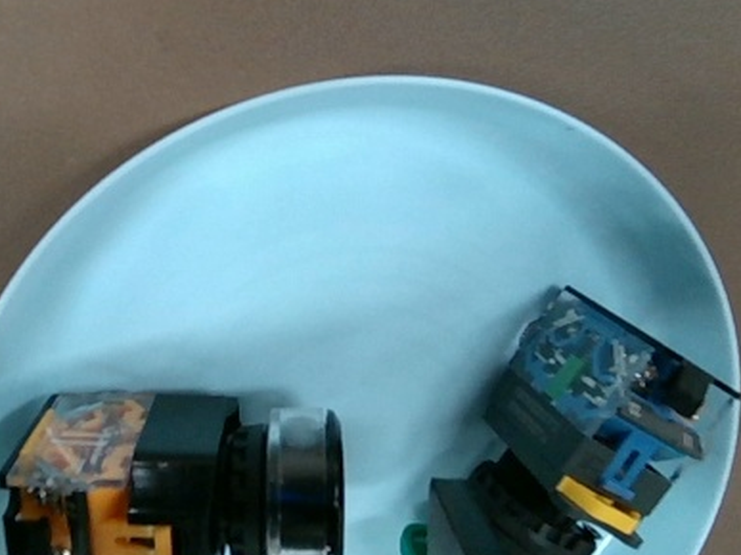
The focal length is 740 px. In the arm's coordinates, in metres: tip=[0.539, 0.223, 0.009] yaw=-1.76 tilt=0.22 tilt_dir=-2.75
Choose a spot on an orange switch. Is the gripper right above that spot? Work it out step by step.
Orange switch: pixel (169, 496)
Spot straight below the gripper: (214, 497)
Gap right in the image ≈ -0.009 m
Gap up in the image ≈ 0.011 m
Image right, in the arm's axes = (cos(yaw), sin(yaw)) = (cos(-1.76), sin(-1.76)) = (-0.188, -0.982)
Image up, in the arm's axes = (-sin(yaw), cos(yaw)) = (0.982, -0.188)
Move = gap right × image right + gap up × image up = -0.009 × (-0.188, -0.982) + 0.011 × (0.982, -0.188) = (0.012, 0.007) m
New position = tip + move = (0.539, 0.223) + (0.012, 0.007) = (0.551, 0.230) m
Distance to move = √(0.012² + 0.007²) = 0.014 m
Lined up (within 0.02 m)? 0.014 < 0.02, so yes
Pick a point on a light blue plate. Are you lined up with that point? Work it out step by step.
Light blue plate: pixel (351, 228)
Spot straight below the gripper: (214, 497)
Gap right in the image ≈ 0.037 m
Gap up in the image ≈ 0.053 m
Image right, in the arm's axes = (cos(yaw), sin(yaw)) = (cos(-1.76), sin(-1.76)) = (-0.188, -0.982)
Image up, in the arm's axes = (-sin(yaw), cos(yaw)) = (0.982, -0.188)
Move = gap right × image right + gap up × image up = 0.037 × (-0.188, -0.982) + 0.053 × (0.982, -0.188) = (0.045, -0.046) m
New position = tip + move = (0.539, 0.223) + (0.045, -0.046) = (0.584, 0.177) m
Distance to move = √(0.045² + (-0.046)²) = 0.064 m
Lined up (within 0.02 m)? 0.064 ≥ 0.02, so no
